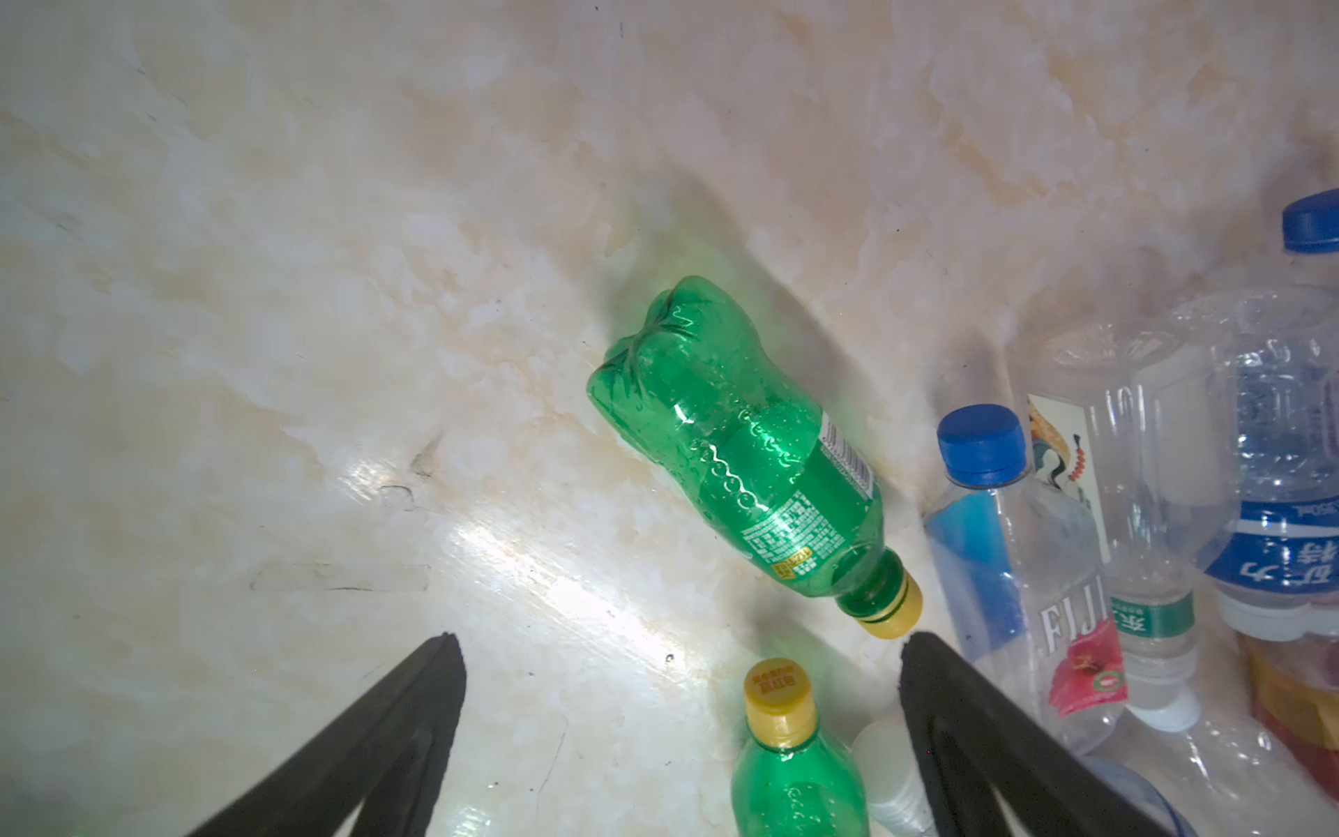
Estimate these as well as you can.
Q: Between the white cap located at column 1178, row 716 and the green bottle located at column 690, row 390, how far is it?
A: 32.3 centimeters
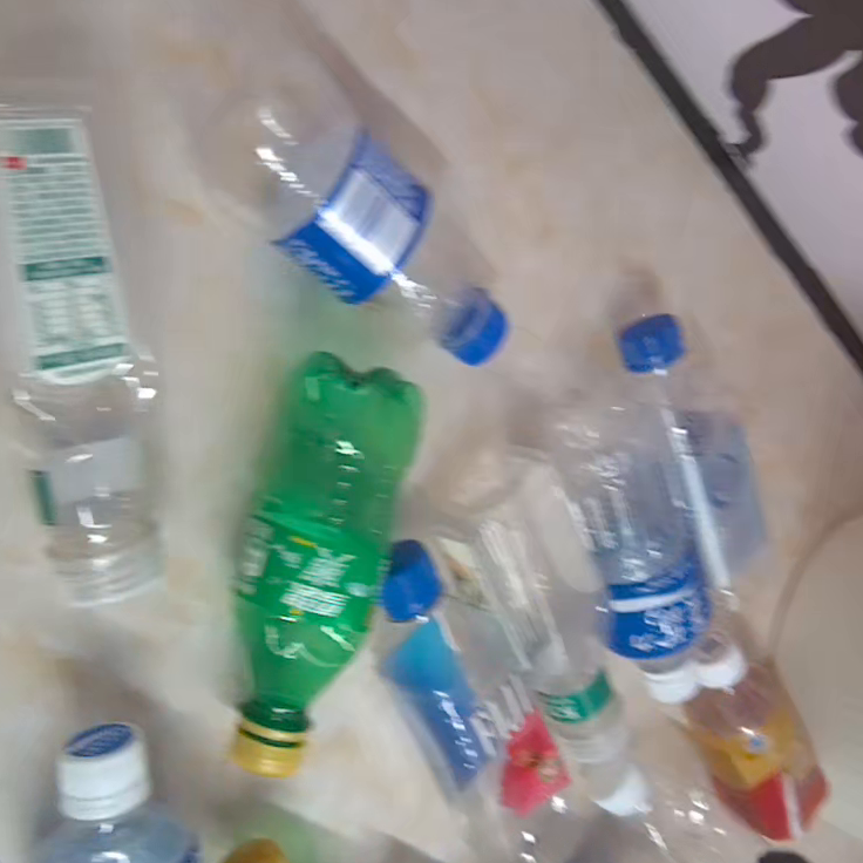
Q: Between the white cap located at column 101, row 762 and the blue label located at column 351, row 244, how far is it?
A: 20.3 centimeters
